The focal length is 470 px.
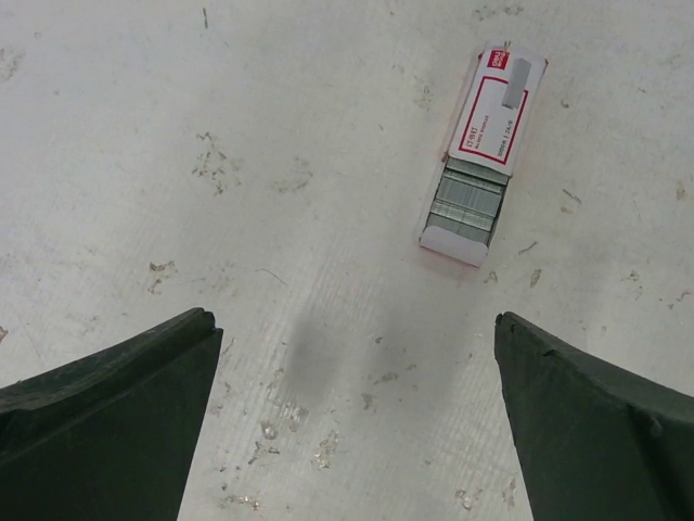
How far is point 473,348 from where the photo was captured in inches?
9.91

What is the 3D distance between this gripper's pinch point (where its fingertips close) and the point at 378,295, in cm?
11.1

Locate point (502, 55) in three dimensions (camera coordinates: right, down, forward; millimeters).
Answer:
(83, -109, 247)

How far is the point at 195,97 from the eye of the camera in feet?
0.918

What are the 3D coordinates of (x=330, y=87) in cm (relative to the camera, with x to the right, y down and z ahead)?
(-0.9, -10.1, 27.5)

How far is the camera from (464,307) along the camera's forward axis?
0.255 meters

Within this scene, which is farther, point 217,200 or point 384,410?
point 217,200

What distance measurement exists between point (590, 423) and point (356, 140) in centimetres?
21.6

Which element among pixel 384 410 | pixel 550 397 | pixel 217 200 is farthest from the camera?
pixel 217 200

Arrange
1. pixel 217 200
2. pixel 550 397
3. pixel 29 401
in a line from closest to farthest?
pixel 29 401 → pixel 550 397 → pixel 217 200

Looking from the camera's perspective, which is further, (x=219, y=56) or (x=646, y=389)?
(x=219, y=56)

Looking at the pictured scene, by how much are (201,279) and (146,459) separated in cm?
17.0

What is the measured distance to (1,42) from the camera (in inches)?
11.49

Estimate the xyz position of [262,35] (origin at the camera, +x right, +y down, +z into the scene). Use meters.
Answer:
(-0.050, -0.134, 0.282)

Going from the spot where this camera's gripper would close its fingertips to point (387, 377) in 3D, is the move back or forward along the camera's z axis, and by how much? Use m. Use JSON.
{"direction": "forward", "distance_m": 0.104}

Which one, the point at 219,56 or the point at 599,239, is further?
the point at 219,56

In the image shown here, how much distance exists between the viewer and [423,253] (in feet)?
0.853

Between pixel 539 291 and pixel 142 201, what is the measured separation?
23.0 cm

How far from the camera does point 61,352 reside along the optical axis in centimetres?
26.7

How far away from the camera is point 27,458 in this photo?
0.069m

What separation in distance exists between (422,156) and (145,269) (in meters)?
0.169

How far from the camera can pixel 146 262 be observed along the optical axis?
0.270 metres

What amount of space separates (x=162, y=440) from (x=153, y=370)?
18mm

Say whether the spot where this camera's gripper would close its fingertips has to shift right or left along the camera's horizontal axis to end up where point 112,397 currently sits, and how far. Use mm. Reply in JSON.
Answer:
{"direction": "left", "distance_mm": 47}

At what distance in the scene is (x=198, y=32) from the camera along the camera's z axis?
0.934 ft

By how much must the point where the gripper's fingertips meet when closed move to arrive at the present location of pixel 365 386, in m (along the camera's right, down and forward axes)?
(0.008, 0.050, 0.104)

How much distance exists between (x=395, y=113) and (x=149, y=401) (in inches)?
8.44
